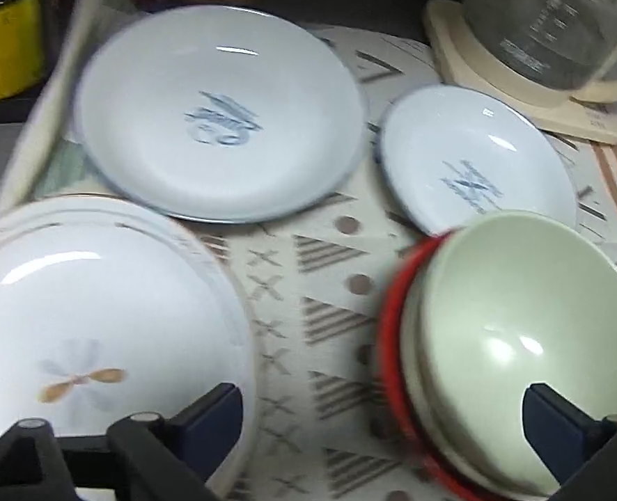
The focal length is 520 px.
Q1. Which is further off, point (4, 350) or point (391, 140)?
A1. point (391, 140)

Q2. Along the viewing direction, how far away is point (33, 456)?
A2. roughly 0.085 metres

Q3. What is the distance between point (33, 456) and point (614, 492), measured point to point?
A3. roughly 0.103 metres

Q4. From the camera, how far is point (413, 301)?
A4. roughly 0.243 metres

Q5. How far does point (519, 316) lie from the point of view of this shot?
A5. roughly 0.305 metres

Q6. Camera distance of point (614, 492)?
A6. roughly 0.063 metres

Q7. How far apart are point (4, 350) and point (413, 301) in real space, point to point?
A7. roughly 0.232 metres

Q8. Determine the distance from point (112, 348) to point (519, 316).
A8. roughly 0.247 metres

